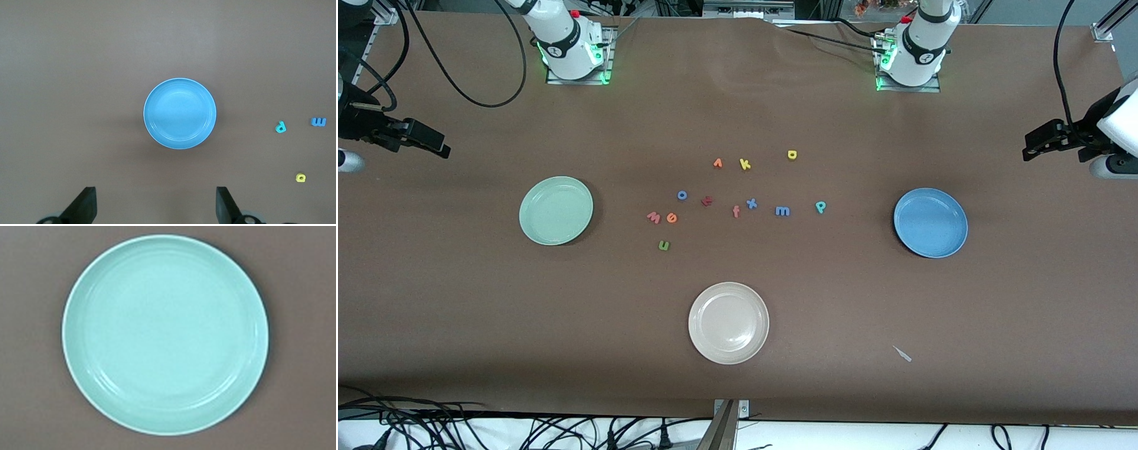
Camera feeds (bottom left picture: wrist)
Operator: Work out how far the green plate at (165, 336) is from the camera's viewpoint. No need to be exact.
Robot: 0.56 m.
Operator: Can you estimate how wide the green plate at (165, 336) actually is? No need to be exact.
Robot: 0.20 m.
